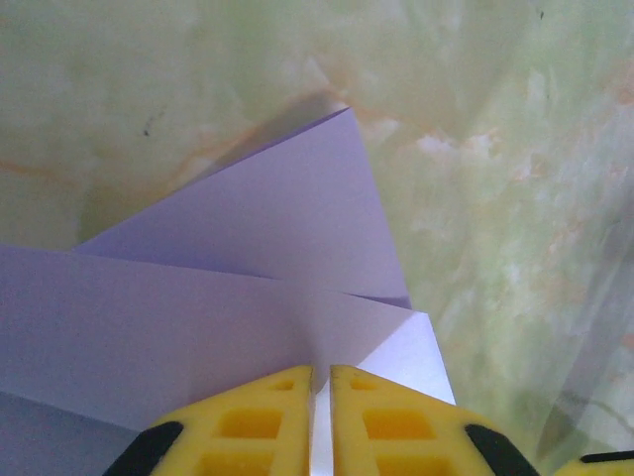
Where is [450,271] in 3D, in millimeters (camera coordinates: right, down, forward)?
(42, 11, 123)

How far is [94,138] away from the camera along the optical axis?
0.06 meters

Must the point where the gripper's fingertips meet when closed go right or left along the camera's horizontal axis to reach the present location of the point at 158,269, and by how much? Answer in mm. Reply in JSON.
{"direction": "left", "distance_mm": 30}

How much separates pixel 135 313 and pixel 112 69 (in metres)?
0.04

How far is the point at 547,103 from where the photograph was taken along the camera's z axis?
0.14 metres

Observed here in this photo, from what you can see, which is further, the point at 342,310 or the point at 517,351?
the point at 517,351

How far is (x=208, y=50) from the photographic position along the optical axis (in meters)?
0.07

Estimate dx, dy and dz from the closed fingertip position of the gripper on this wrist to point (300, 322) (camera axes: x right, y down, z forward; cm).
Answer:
(-0.5, -1.0, -0.5)

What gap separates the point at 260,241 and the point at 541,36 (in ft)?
0.42

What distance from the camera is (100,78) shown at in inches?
2.40

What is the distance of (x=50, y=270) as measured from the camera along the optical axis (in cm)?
6.0

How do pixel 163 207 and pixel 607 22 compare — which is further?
pixel 607 22

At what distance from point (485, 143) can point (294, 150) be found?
0.241 feet

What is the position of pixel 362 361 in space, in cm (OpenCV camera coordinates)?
(1.2, 3.3, 10.4)

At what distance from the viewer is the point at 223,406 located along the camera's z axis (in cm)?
7.0

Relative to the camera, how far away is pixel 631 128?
0.654ft

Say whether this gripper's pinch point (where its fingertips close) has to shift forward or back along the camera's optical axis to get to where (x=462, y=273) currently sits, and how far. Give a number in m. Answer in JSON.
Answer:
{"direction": "forward", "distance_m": 0.032}

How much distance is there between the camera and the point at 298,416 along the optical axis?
0.07 m

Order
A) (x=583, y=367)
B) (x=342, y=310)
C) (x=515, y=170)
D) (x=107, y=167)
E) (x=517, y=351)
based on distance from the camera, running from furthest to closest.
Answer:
(x=583, y=367) → (x=517, y=351) → (x=515, y=170) → (x=342, y=310) → (x=107, y=167)

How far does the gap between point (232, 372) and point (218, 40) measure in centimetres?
6.5

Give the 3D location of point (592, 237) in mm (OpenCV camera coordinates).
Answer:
(136, 0, 190)

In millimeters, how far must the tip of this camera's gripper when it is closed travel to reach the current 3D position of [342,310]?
13

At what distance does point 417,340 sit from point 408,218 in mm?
38

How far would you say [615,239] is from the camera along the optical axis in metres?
0.21

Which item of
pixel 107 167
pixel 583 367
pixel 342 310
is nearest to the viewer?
pixel 107 167

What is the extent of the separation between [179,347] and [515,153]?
125 mm

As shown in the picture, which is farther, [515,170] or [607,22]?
[607,22]
